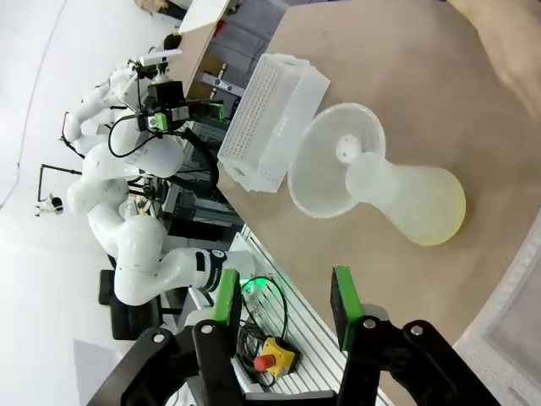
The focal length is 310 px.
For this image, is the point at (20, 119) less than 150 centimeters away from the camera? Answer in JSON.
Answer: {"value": false}
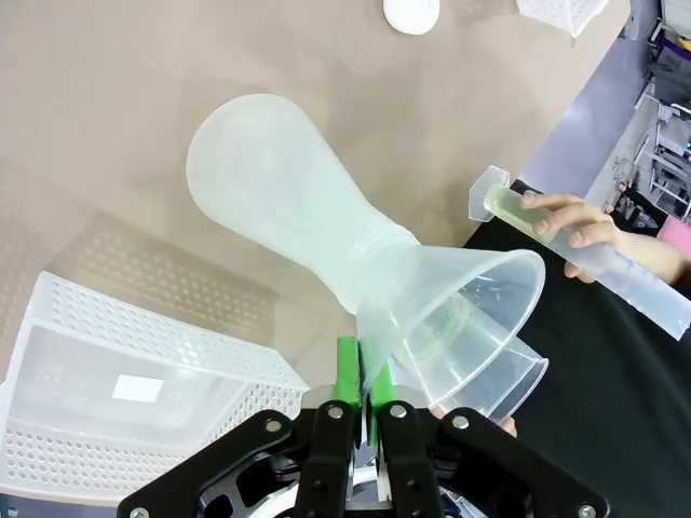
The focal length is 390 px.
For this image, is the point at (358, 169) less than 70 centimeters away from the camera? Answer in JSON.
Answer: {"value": true}
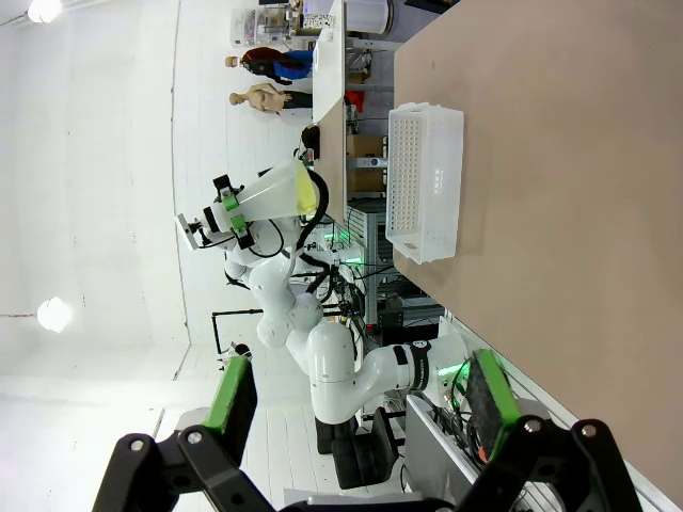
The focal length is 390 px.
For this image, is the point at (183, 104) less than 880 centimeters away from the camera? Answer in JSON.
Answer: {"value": true}
